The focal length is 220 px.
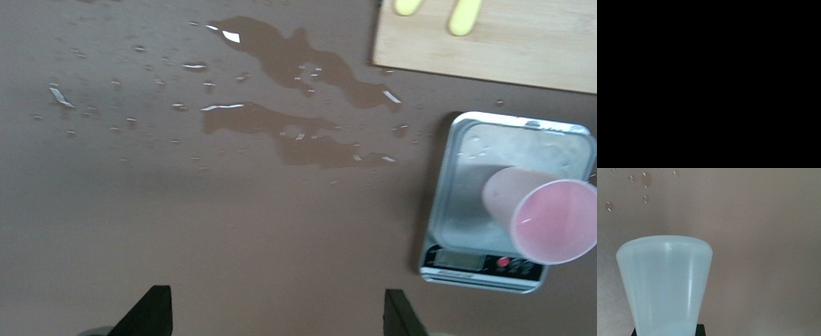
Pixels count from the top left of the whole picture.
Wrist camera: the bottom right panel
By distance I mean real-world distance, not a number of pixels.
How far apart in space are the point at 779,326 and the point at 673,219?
459 millimetres

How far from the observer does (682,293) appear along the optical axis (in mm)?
126

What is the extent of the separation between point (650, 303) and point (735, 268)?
0.324m

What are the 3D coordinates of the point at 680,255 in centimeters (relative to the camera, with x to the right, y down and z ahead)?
(-1.7, 0.2, 12.6)

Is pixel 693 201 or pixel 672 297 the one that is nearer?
pixel 672 297

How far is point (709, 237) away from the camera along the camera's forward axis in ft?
1.223

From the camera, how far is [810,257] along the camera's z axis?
52.8 cm

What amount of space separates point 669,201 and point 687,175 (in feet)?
0.143

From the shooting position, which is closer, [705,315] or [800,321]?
[705,315]

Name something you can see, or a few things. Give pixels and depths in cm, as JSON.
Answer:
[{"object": "translucent bottle", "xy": [665, 289], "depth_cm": 12.3}]

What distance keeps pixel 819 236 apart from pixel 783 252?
3.93 inches

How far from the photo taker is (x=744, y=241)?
1.357ft

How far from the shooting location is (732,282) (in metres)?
0.449

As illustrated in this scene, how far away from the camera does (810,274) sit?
56.3 centimetres

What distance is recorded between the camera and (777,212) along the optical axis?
1.376ft

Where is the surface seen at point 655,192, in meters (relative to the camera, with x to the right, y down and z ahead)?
(-0.075, -0.083, 0.298)

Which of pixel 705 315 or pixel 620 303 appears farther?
pixel 705 315

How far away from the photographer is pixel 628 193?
0.282 meters
